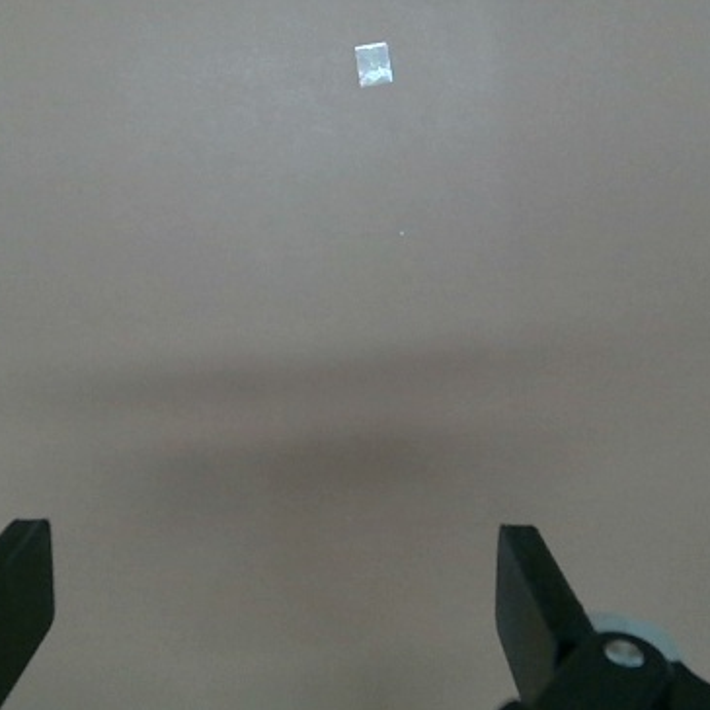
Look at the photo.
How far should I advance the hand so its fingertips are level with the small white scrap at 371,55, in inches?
15.9 inches.
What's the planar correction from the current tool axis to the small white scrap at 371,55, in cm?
Right 4.4 centimetres, then up 17.2 centimetres.
